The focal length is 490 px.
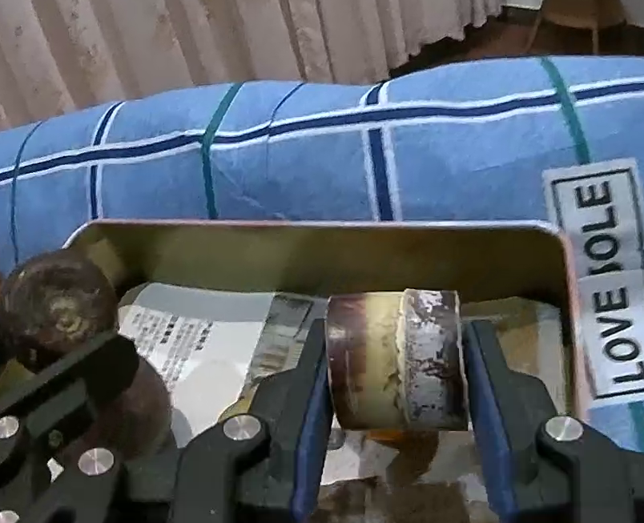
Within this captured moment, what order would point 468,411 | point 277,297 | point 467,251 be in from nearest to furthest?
point 468,411
point 467,251
point 277,297

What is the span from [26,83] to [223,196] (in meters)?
0.95

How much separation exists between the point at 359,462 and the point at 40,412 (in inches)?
3.80

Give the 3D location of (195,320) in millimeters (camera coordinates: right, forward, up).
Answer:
(-56, 209, -26)

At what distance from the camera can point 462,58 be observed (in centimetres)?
182.2

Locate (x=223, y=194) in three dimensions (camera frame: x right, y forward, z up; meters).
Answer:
(-0.042, 0.206, 0.028)

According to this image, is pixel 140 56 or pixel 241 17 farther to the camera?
pixel 241 17

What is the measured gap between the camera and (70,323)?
125 millimetres

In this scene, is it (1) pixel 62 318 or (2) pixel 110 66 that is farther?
(2) pixel 110 66

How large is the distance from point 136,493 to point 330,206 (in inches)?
5.40

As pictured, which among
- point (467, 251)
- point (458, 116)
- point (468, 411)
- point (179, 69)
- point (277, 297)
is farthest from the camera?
point (179, 69)

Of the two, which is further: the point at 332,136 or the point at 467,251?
the point at 332,136

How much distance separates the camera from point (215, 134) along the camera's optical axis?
0.695 ft

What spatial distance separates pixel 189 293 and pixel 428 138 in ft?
0.41

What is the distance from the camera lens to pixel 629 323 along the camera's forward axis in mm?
153

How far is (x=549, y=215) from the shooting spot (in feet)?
0.53

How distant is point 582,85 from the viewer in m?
0.16

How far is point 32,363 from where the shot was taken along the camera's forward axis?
0.393ft

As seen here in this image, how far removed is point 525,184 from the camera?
6.46 inches

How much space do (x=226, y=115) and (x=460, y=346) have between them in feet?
0.55

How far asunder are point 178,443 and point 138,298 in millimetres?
82

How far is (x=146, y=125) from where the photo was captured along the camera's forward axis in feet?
0.76

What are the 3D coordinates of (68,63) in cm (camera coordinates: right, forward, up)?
(-58.1, 92.7, 41.3)
